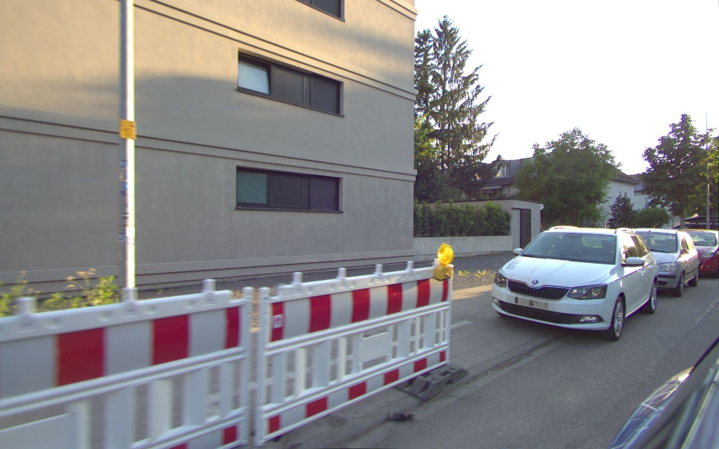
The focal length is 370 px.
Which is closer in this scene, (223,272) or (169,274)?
(169,274)

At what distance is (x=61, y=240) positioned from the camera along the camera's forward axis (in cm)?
712

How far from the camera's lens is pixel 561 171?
29750mm

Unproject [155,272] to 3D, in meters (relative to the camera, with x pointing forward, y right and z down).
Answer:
(8.10, -4.34, 1.10)

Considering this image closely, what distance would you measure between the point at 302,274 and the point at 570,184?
25.9 meters

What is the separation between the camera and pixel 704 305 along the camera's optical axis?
283 inches

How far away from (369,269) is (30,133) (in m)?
8.50

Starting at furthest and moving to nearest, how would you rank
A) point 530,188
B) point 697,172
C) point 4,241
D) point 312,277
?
point 530,188
point 697,172
point 312,277
point 4,241

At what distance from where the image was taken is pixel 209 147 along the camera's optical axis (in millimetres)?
8893

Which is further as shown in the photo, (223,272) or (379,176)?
(379,176)

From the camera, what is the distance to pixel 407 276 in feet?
33.6

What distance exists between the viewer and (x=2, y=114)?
21.4 ft

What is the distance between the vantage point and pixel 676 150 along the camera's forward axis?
22.7m

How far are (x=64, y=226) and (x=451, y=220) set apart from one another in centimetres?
1311

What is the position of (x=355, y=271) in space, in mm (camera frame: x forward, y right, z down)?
(11116, 10, 1476)

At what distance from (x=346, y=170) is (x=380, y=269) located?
3166 mm

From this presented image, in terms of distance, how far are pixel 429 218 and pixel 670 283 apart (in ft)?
26.7

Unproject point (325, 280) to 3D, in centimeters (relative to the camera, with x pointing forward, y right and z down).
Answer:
(948, -74, 149)

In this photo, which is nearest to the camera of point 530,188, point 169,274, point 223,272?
point 169,274

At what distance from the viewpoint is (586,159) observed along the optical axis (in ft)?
95.1

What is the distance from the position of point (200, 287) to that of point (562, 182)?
28649mm

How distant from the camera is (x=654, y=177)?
23506 mm

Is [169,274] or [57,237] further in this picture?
[169,274]
